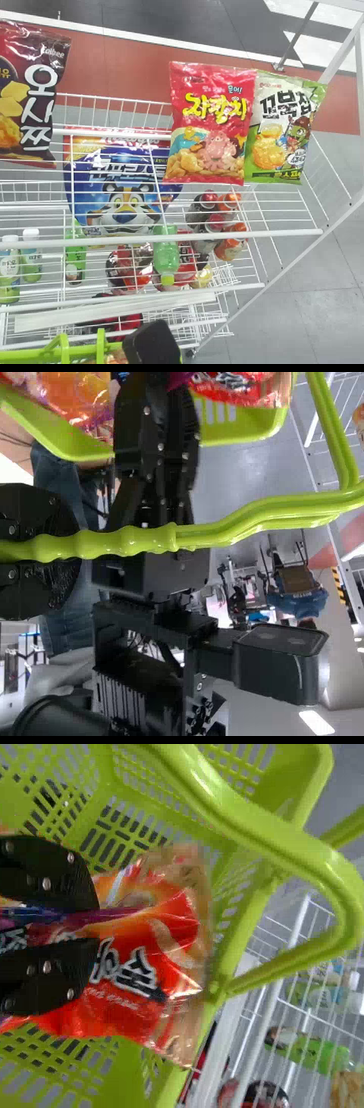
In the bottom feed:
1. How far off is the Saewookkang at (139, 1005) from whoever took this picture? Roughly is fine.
About 19 centimeters
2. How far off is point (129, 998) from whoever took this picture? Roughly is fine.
About 19 centimeters
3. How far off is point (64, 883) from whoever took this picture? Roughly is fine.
About 14 centimeters
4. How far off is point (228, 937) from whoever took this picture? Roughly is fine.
About 21 centimeters
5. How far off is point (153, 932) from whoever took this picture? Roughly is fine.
About 18 centimeters
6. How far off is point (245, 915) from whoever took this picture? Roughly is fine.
About 21 centimeters
